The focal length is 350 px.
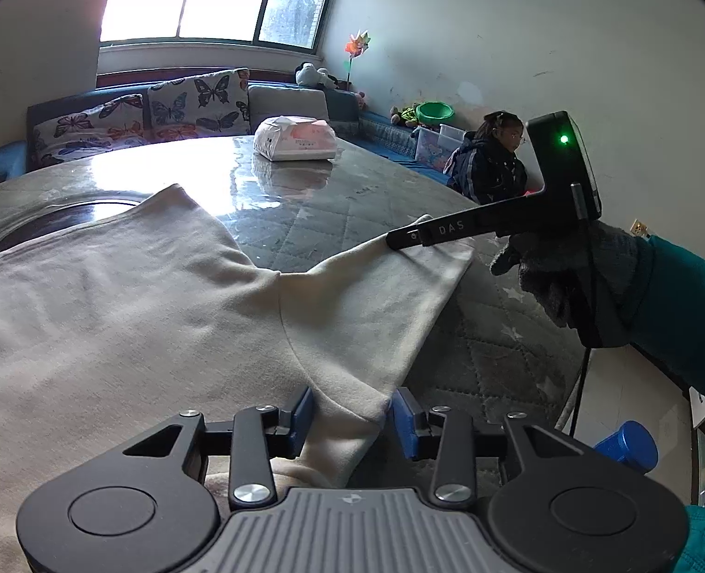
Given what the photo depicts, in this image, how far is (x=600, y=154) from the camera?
1512 mm

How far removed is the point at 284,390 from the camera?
0.547ft

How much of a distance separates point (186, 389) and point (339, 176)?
1.363 ft

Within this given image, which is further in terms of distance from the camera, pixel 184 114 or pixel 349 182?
pixel 184 114

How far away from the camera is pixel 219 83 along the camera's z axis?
1.593 meters

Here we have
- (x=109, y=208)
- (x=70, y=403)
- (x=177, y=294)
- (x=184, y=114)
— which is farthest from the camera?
(x=184, y=114)

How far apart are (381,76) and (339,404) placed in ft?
9.329

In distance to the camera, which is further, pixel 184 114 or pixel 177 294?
pixel 184 114

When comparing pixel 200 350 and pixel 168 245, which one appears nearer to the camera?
pixel 200 350

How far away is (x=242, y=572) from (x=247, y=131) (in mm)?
2117

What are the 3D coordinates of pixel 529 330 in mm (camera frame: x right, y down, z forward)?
(156, 37, 275)

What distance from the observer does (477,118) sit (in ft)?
6.557

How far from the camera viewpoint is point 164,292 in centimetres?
21.2

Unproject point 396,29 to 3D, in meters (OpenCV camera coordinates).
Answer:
(0.343, -2.033, 2.151)

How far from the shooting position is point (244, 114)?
177.9cm

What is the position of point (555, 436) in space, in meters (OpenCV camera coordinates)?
(0.055, 0.039, 0.074)

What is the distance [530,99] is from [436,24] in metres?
0.924

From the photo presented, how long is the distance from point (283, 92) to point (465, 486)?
227.7cm

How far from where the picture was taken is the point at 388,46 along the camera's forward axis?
2.257 metres

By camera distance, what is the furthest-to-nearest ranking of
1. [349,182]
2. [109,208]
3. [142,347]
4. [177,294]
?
[349,182] > [109,208] > [177,294] > [142,347]

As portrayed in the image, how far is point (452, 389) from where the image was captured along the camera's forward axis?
0.201m

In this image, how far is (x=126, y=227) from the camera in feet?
0.895

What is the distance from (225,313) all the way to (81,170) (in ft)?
1.384
